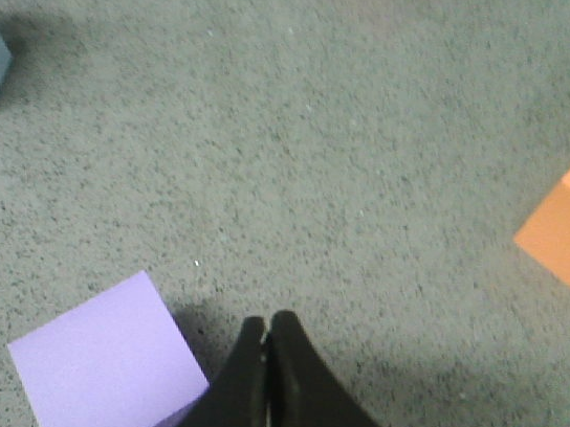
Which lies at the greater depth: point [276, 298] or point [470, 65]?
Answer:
Point [470, 65]
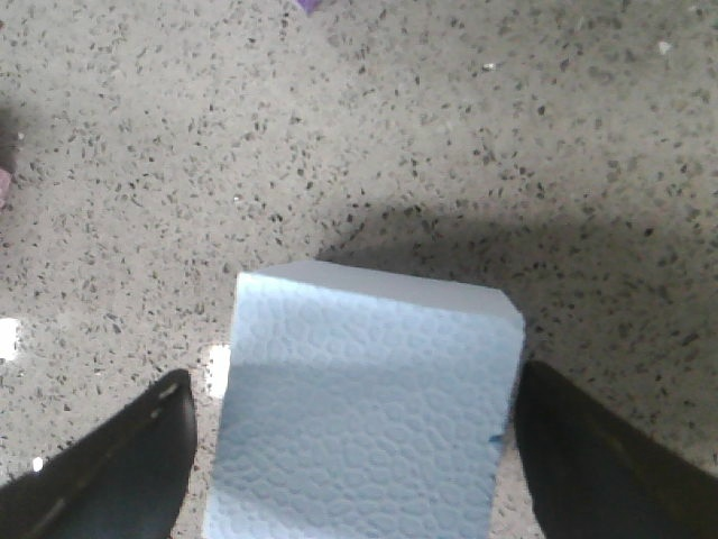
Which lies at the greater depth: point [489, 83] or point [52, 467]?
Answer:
Point [489, 83]
